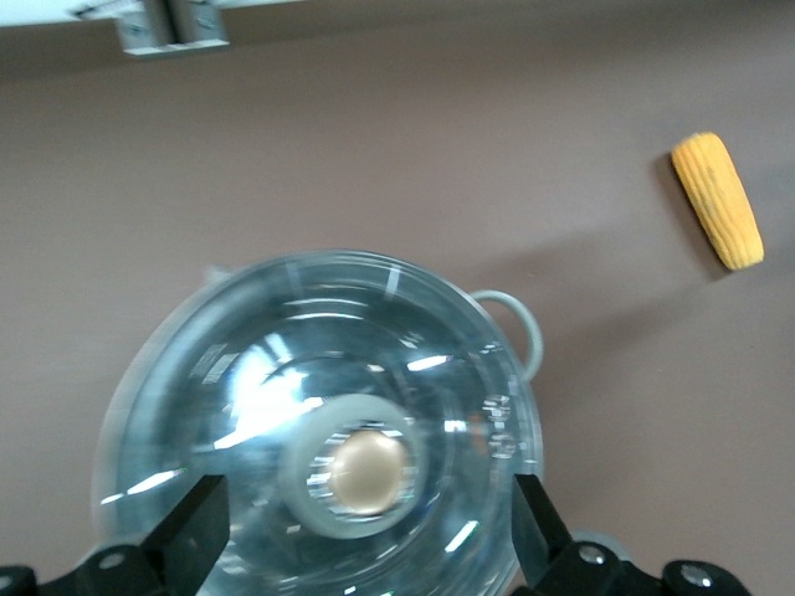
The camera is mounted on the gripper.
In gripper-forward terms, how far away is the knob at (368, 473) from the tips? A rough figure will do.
approx. 0.04 m
